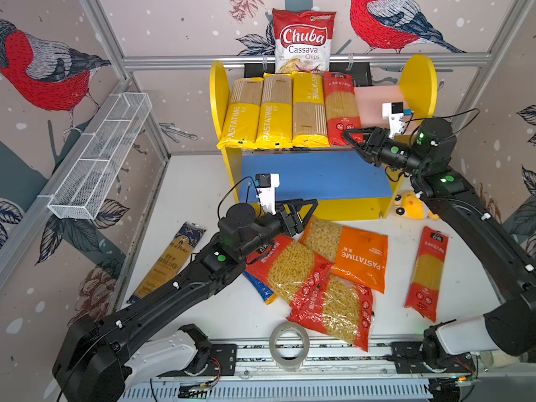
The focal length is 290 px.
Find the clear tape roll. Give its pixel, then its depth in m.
(294, 325), 0.764 m
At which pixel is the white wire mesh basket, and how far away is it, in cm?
(117, 132), 86.9 cm
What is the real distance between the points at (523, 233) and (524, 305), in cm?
56.3
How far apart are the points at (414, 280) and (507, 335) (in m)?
0.428
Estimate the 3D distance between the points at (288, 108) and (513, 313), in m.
0.601
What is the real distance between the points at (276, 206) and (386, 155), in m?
0.264
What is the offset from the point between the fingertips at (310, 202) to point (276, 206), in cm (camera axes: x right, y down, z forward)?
-7.8, 0.5, -5.3
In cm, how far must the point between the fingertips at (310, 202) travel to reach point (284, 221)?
11.0
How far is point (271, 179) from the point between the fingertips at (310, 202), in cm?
11.9
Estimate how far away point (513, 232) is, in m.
0.876
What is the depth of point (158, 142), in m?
1.203
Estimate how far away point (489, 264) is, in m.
0.474
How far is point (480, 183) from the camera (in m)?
1.029
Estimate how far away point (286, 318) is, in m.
0.795
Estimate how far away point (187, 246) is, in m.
0.931
